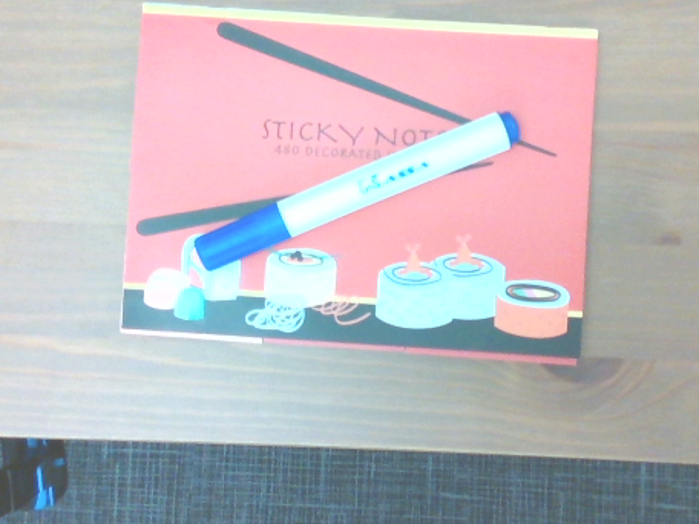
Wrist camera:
Q: Compared with point (333, 345), is point (604, 504) farther from the camera?
A: yes
Q: Find the real distance, not the image one, between point (143, 209) and point (463, 432). Reply in plain English.
A: About 15.5 centimetres apart.
Q: Tell me if point (143, 209) is beyond 88 centimetres from the camera.
A: no
Q: How far from the camera would you say point (466, 89) is? Reply in plain English.
A: Somewhere near 36.5 centimetres.
Q: Please give distance of point (333, 345) from point (604, 504). Reply in plain English.
A: Around 77.9 centimetres, point to point.
Q: Checking: how far is point (463, 432) from my camera right now? Reply in plain English.
A: Roughly 36.7 centimetres from the viewpoint.
